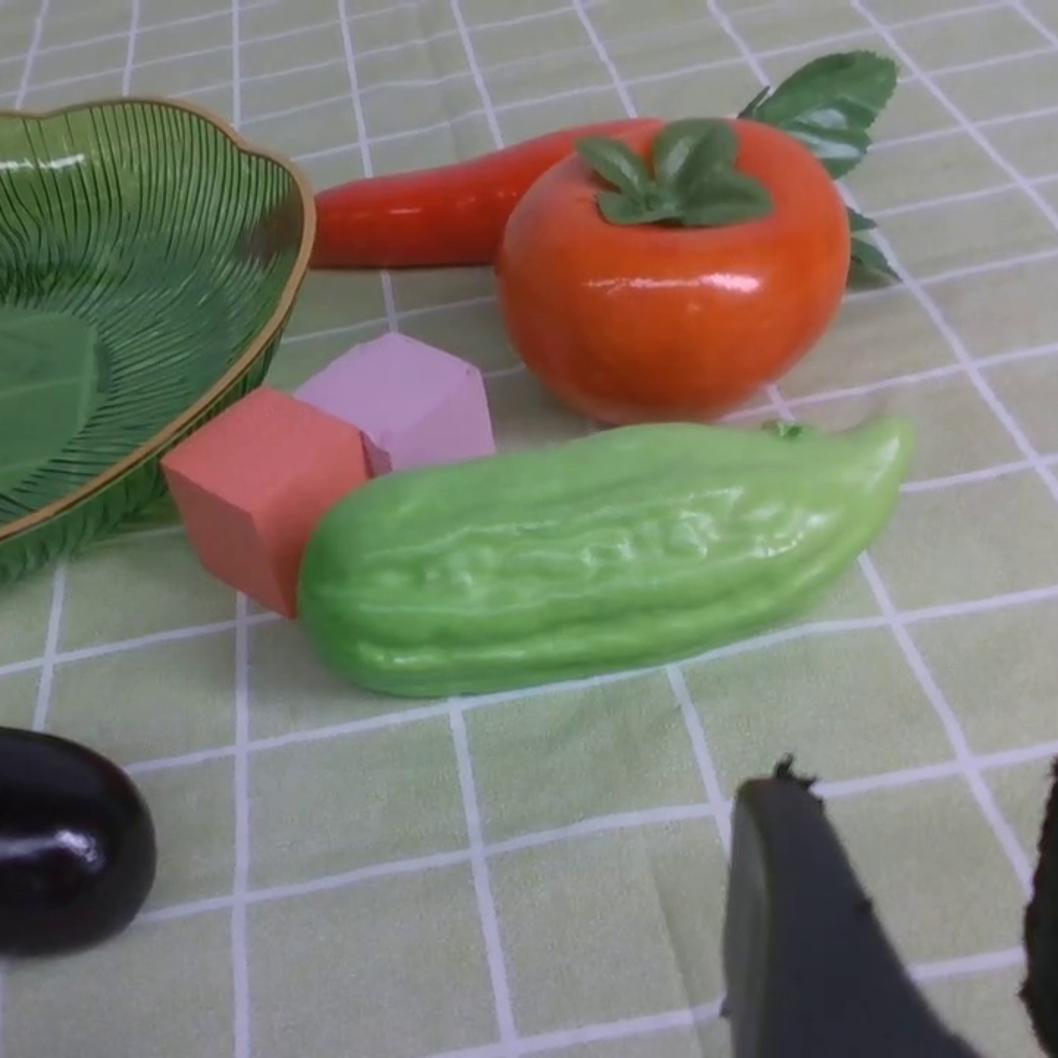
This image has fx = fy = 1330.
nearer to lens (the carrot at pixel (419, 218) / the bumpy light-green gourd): the bumpy light-green gourd
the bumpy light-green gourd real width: 0.05m
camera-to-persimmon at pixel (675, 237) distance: 0.30m
